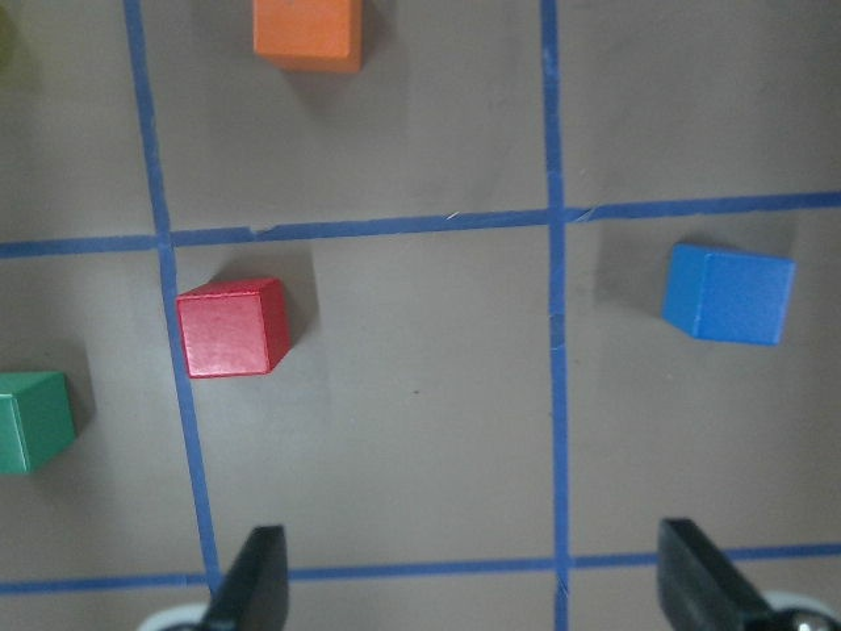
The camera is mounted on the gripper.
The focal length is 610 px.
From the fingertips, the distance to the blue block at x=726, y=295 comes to 24.1 centimeters.
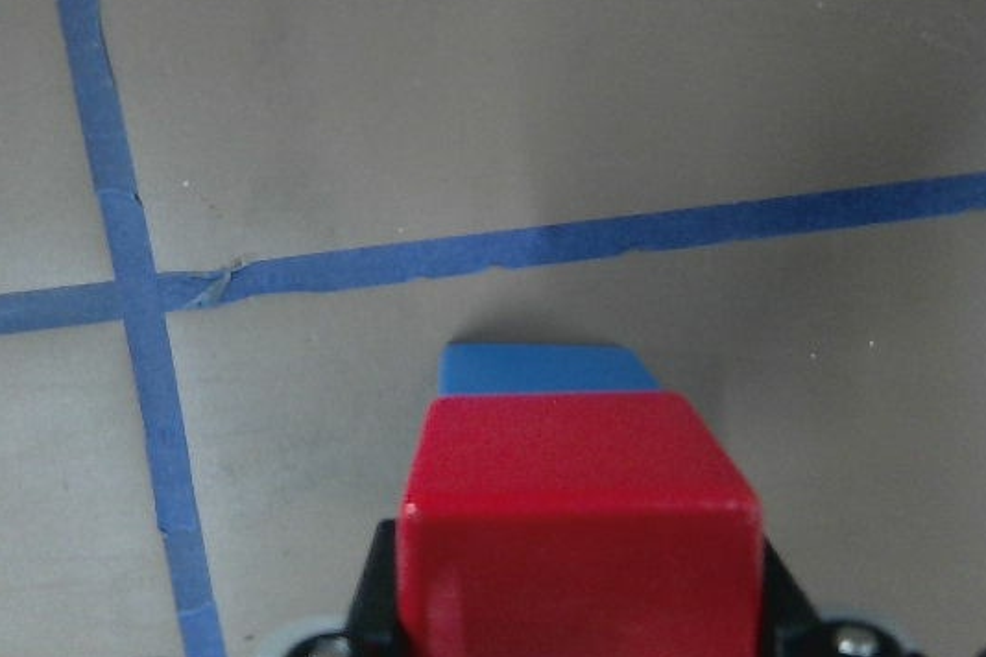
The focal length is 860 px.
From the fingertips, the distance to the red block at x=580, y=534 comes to 3.6 centimeters.
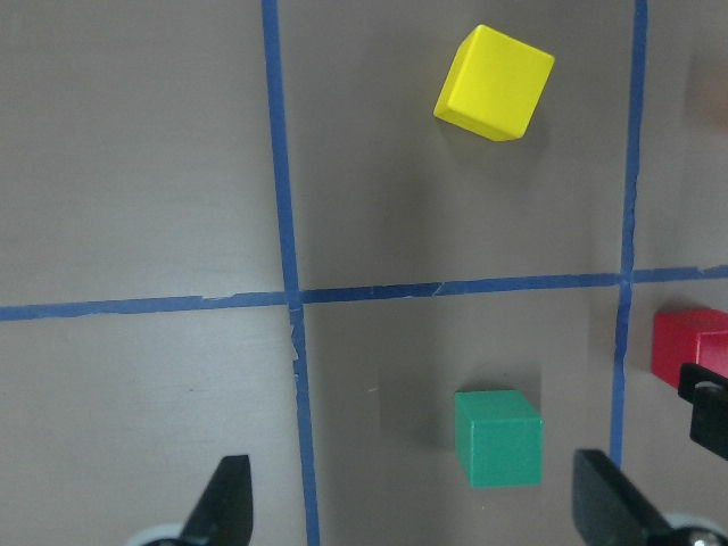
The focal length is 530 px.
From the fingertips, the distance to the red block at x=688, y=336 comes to 28.2 centimeters.
